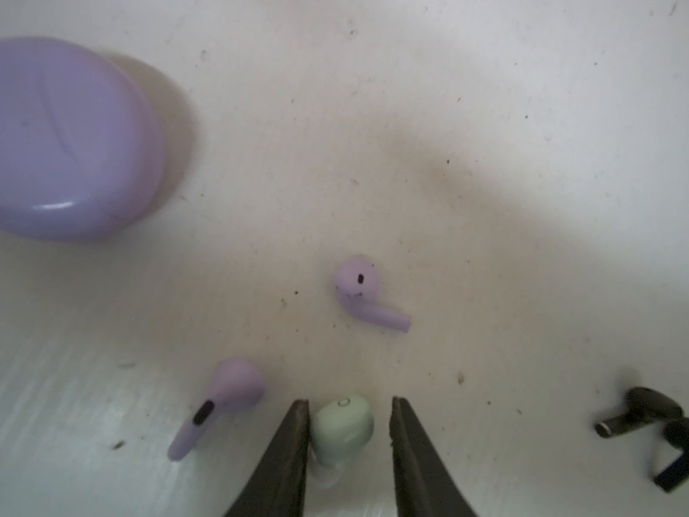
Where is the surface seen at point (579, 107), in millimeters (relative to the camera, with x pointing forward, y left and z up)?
(132, -111, 67)

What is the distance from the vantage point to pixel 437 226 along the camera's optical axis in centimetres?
11.4

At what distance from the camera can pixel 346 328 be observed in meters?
0.10

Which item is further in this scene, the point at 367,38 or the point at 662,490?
the point at 662,490

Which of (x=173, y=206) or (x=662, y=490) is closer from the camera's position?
(x=173, y=206)

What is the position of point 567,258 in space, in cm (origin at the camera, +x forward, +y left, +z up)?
(12.7, -9.9, 0.0)

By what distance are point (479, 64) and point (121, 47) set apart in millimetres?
133

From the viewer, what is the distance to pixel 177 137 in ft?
0.31

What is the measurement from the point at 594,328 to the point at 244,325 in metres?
0.15

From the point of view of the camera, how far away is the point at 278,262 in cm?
10.0

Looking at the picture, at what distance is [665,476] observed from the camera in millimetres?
127

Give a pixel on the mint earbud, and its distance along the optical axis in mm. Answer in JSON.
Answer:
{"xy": [342, 430], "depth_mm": 88}

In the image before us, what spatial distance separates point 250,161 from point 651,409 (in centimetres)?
18.6

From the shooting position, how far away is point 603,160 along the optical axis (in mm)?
134

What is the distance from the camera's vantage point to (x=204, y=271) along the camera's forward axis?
3.74 inches

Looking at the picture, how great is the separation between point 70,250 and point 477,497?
0.527ft

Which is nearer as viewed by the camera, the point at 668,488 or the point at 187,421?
the point at 187,421

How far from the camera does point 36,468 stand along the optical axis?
8.5 cm
